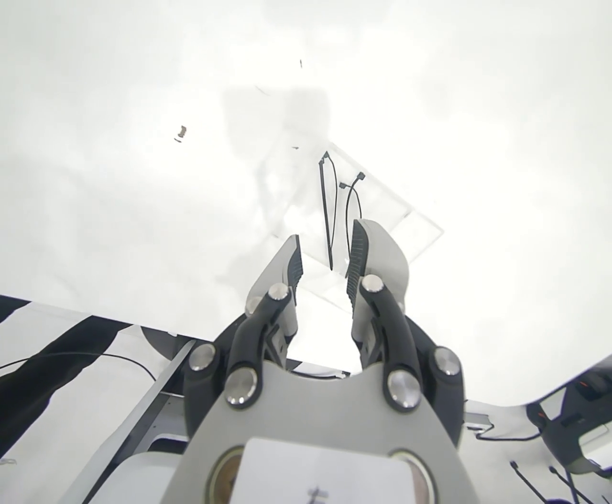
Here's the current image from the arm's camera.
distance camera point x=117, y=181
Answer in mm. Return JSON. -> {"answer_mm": 158}
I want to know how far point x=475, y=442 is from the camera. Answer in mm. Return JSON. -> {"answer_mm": 1863}
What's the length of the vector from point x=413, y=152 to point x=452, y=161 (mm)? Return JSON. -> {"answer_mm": 30}
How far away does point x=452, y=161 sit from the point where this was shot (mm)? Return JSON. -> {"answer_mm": 155}
